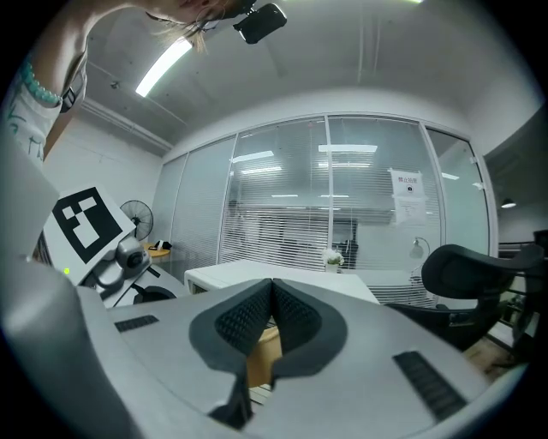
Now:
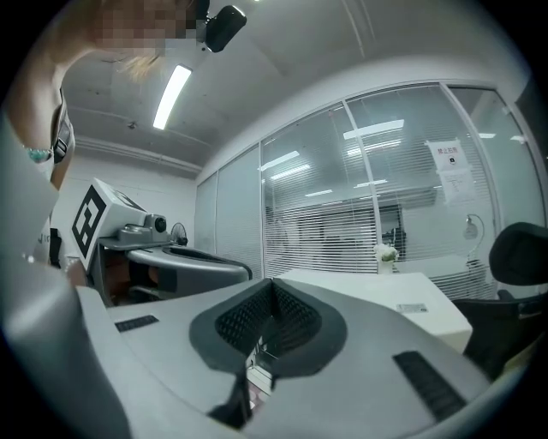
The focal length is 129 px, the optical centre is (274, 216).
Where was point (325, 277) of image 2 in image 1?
[272, 270]
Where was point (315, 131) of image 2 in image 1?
[292, 137]
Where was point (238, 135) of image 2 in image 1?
[218, 121]
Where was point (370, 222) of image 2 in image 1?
[324, 231]
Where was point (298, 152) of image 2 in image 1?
[272, 152]
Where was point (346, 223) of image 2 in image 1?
[304, 229]
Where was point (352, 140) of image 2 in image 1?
[324, 153]
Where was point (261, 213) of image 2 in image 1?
[224, 204]
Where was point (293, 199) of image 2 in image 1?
[258, 196]
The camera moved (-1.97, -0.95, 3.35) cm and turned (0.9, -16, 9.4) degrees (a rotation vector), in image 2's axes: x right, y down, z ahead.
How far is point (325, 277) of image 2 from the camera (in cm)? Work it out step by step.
Match in image 1: (272, 270)
Lens distortion: small
Without the rotation = (272, 270) rotated by (-0.9, 16, -9.4) degrees = (318, 271)
Shift in x = 318 - 325 = -7 px, too small to triangulate
Depth ≈ 34.6 cm
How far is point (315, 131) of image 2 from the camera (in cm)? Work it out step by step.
Match in image 1: (292, 137)
Lens distortion: too large to triangulate
Depth ≈ 112.2 cm
